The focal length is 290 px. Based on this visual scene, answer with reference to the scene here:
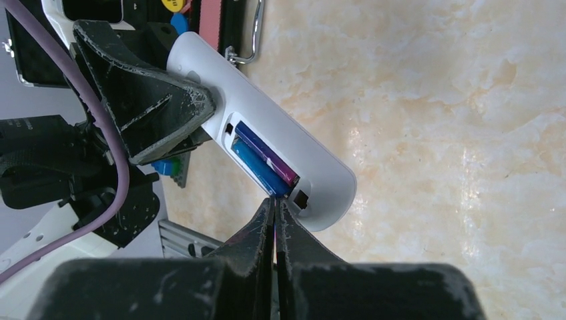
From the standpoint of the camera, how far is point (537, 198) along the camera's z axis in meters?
0.249

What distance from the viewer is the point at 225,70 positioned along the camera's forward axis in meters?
0.157

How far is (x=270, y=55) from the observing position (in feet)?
1.354

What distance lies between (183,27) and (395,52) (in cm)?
36.8

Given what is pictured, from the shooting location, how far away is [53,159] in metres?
0.229

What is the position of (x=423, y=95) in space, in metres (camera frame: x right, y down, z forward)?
(0.143, -0.068, 0.293)

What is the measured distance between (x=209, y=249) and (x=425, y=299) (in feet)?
2.062

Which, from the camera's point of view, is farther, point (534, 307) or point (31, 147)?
point (534, 307)

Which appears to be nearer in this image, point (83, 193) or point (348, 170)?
point (348, 170)

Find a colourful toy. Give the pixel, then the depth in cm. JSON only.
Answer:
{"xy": [170, 167], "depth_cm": 60.8}

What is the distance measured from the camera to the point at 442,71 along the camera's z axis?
277mm

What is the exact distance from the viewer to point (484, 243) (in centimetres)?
28.2

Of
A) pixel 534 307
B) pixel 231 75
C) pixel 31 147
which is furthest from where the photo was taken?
pixel 534 307

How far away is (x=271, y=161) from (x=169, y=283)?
11.4 centimetres

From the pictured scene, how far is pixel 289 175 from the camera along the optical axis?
0.142 metres

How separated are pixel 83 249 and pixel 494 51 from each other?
428 mm

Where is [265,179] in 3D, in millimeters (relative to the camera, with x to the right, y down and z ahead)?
(-9, 9, 149)

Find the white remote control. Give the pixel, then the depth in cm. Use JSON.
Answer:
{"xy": [314, 177], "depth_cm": 13.6}

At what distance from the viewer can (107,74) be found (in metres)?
0.188
